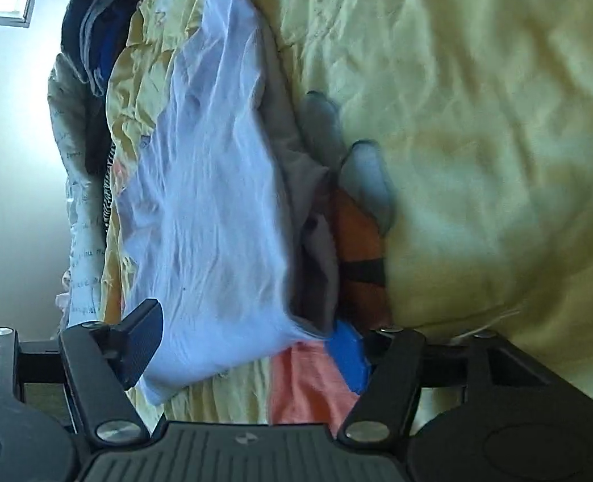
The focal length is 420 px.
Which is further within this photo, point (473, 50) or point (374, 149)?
point (374, 149)

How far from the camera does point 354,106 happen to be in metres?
0.153

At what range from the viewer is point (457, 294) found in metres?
0.115

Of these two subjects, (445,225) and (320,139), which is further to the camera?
(320,139)

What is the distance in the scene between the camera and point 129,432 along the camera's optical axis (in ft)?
0.187

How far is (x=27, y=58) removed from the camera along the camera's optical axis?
1570mm

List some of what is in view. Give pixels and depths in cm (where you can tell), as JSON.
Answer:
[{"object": "sheet", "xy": [506, 57], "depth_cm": 9.7}, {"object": "white garment", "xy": [211, 193]}]

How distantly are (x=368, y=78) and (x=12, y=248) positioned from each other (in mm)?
2199

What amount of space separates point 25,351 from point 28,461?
0.038 metres

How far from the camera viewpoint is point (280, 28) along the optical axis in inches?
7.90

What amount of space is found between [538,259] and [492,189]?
0.023 metres

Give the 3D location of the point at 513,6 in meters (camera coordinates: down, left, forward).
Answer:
(-0.062, -0.062, 0.092)

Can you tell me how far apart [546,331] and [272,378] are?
4.66 inches

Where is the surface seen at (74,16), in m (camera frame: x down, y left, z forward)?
(-0.359, 0.348, 0.540)

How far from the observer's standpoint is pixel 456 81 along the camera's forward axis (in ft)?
0.369

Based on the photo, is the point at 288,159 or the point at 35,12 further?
the point at 35,12

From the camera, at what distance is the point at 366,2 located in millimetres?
143

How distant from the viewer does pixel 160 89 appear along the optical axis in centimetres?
38.9
